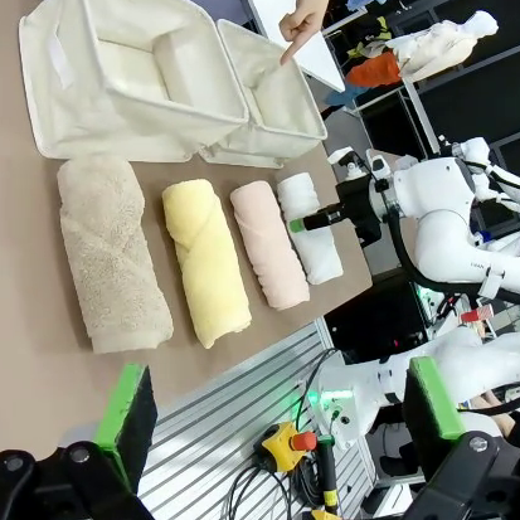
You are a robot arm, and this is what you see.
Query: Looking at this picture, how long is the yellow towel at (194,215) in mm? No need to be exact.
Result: 205 millimetres.
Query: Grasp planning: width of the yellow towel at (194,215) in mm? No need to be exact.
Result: 73 millimetres.
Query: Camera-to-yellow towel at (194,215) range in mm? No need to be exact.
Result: 585 millimetres.
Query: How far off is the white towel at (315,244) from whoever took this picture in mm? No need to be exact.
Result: 870 millimetres.
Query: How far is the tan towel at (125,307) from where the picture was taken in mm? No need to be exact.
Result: 422 millimetres.
